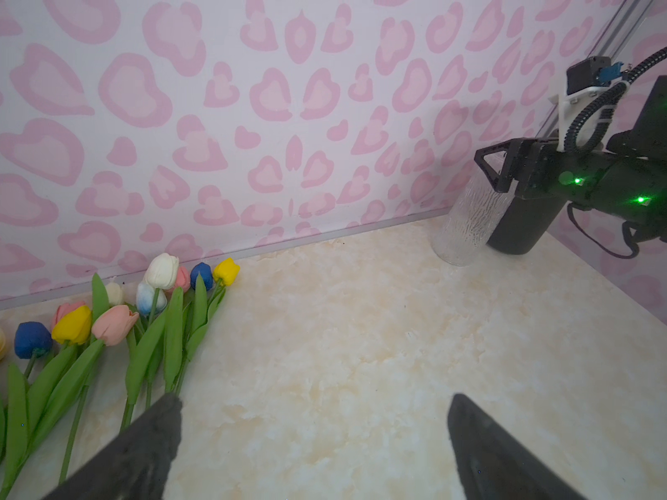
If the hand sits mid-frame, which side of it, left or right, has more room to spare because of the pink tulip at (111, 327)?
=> right
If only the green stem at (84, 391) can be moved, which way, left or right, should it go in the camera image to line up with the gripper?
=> right
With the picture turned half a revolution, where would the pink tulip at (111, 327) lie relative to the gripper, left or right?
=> right
